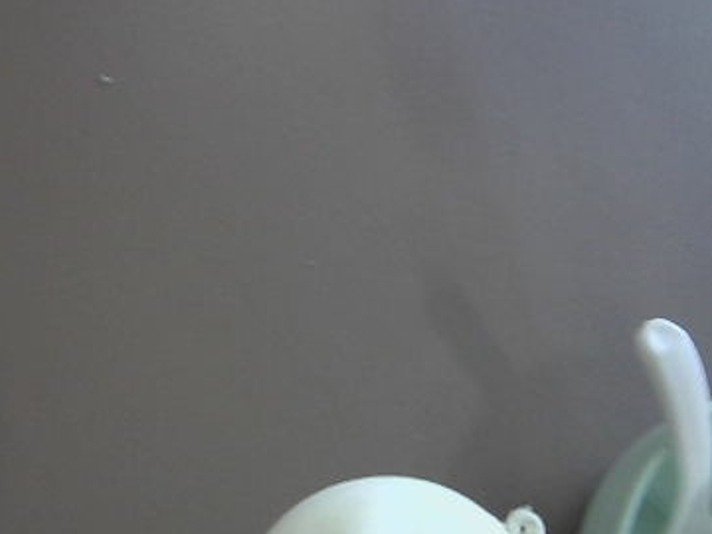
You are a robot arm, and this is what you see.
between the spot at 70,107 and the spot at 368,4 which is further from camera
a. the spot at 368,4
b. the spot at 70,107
a
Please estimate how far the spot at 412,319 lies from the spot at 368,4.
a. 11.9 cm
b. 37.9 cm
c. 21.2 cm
a
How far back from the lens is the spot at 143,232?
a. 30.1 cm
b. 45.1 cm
a
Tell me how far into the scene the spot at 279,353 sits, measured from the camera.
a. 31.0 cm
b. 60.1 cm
a
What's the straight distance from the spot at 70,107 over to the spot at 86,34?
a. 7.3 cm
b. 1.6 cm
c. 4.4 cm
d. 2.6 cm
d
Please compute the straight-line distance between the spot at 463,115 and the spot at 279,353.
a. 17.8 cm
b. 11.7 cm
b
